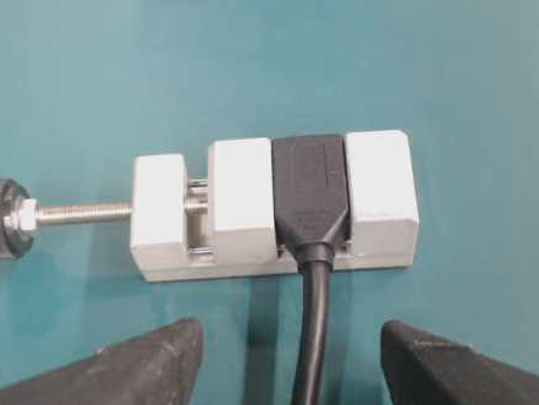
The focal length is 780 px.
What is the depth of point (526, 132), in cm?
20.1
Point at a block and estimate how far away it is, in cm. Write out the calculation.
Pixel: (380, 202)
Opposite edges: (380, 131), (385, 265)
Span in the image = sqrt((385 - 380)^2 + (265 - 131)^2) = 134 px
Actual span: about 3.1 cm
Distance from the camera = focal length * actual span / span in the image = 780 * 3.1 / 134 = 18.0 cm
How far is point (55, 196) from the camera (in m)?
0.200
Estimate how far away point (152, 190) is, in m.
0.175
